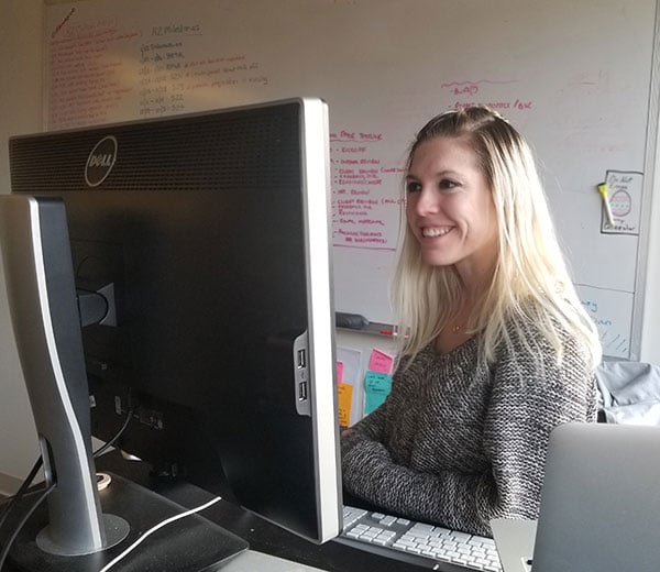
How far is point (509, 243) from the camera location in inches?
52.2

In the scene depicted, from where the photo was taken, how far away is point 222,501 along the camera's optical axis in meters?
1.00

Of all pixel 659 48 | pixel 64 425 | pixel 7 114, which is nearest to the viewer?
pixel 64 425

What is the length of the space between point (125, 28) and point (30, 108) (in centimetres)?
65

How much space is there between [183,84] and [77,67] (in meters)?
0.60

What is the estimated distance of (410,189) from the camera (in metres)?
1.45

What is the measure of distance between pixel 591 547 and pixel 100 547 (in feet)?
2.01

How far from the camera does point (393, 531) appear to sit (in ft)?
3.07

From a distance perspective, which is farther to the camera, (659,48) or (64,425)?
(659,48)

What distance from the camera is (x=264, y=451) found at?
2.33 feet

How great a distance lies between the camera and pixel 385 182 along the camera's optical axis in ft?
7.35

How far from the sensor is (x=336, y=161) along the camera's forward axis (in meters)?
2.32

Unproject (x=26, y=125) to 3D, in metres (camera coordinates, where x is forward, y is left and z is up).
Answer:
(3.10, 1.37, 0.72)

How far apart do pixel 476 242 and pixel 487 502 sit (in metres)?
0.53

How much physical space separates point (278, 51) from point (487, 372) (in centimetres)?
162

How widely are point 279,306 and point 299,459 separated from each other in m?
0.15

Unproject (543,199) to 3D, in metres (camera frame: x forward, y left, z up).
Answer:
(1.40, -0.44, 0.18)

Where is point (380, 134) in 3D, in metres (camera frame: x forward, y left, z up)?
(2.24, -0.16, 0.49)

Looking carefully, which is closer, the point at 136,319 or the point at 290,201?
the point at 290,201

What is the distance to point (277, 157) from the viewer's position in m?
0.63

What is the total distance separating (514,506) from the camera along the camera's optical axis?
1.03m

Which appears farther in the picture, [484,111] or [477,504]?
[484,111]

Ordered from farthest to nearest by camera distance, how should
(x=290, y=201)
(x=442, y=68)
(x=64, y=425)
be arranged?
(x=442, y=68) → (x=64, y=425) → (x=290, y=201)
